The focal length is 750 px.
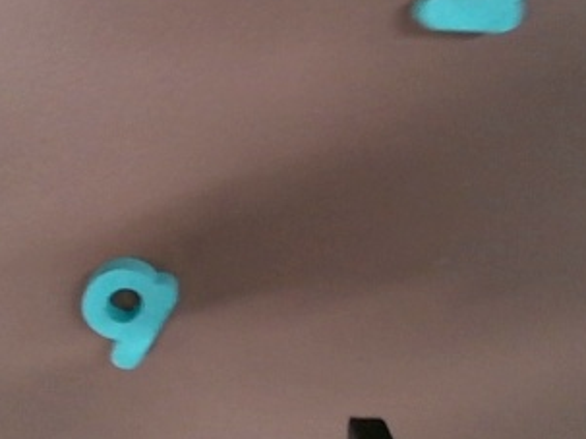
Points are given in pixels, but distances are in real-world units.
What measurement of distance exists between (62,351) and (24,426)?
32 millimetres

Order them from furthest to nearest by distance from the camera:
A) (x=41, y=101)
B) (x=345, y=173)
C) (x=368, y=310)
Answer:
(x=368, y=310) > (x=345, y=173) > (x=41, y=101)

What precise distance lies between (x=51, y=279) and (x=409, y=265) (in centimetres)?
10.7

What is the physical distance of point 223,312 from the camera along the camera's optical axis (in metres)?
0.229

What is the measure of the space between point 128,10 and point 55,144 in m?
0.042

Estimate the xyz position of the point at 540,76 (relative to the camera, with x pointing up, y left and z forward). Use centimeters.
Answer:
(4.0, -6.7, 21.0)

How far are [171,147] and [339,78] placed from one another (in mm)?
50

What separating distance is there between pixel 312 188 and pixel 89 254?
0.067m

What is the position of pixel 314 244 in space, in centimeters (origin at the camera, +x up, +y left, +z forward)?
(-0.7, -0.6, 22.3)

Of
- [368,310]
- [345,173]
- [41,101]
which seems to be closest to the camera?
[41,101]

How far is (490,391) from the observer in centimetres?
25.5

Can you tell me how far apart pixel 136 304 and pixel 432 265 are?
0.090 m

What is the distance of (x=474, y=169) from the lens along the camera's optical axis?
0.220 m

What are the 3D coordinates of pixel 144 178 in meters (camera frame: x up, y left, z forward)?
(0.011, 0.042, 0.207)

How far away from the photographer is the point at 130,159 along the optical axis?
0.204 meters

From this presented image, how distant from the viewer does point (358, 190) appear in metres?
0.218

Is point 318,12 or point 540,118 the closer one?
point 318,12

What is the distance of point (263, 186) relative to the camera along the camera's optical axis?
213 millimetres

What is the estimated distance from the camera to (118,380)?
9.24 inches

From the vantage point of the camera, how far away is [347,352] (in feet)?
0.791

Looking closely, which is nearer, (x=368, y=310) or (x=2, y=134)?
(x=2, y=134)

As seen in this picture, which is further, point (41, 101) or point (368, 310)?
point (368, 310)

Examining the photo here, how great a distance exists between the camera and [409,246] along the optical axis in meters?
0.228
